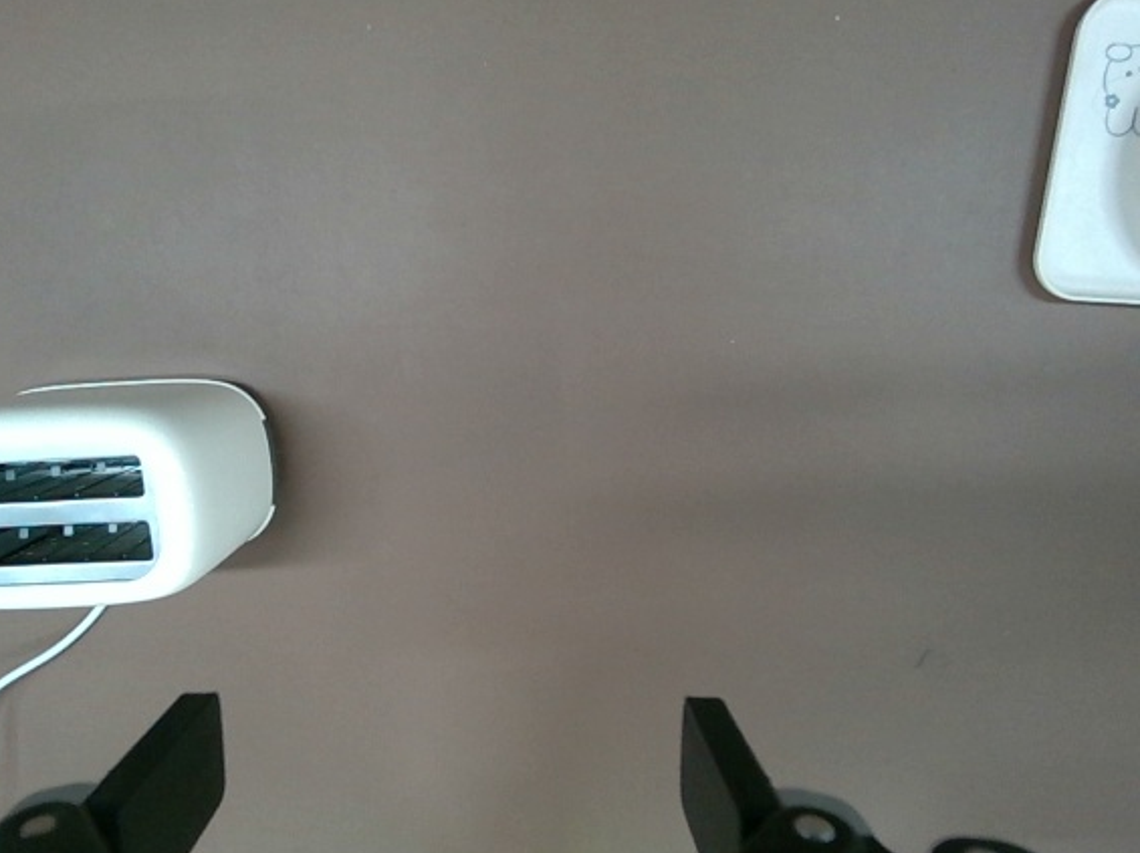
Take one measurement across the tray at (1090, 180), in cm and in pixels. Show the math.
True span ≈ 20.9 cm
Edge pixels: (1086, 11), (1086, 303)
Span in pixels = 303 - 11 = 292 px
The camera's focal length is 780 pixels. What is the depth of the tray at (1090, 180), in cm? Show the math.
Depth = focal length · true span / span in pixels = 780 · 20.9 / 292 = 55.8 cm
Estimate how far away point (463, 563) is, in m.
0.654
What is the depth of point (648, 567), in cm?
65.0
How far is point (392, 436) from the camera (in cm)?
63.6
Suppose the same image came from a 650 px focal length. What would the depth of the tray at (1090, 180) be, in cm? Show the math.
Depth = focal length · true span / span in pixels = 650 · 20.9 / 292 = 46.5 cm
